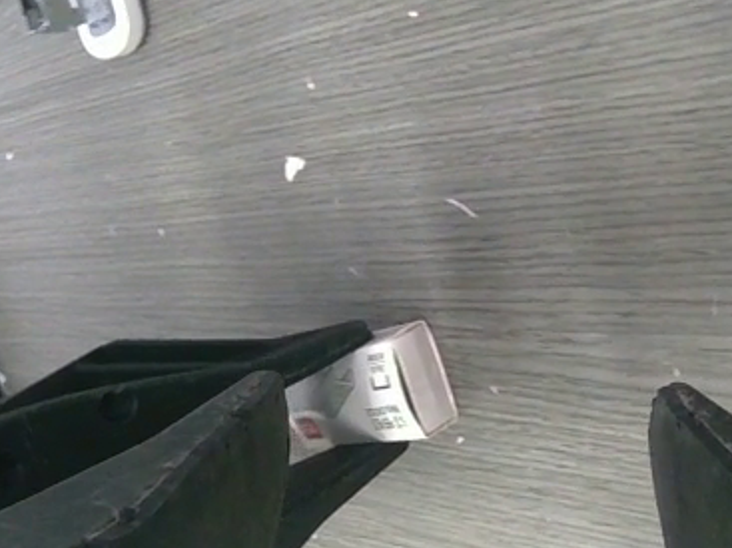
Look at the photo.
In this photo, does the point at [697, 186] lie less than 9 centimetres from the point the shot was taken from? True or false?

false

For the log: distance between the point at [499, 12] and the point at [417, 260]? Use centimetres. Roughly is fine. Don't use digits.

seven centimetres

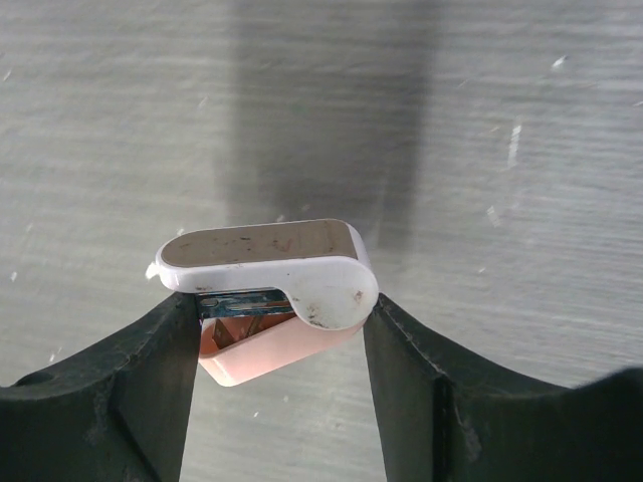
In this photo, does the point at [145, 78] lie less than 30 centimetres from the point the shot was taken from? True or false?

true

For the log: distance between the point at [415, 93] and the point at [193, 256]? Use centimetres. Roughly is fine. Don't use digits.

nine centimetres

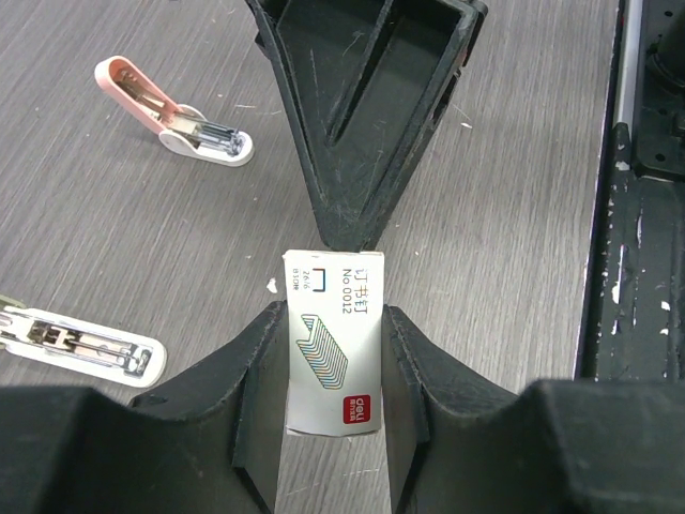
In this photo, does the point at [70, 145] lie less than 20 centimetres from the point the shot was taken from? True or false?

false

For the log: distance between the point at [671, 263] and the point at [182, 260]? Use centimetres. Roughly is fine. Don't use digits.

thirty-two centimetres

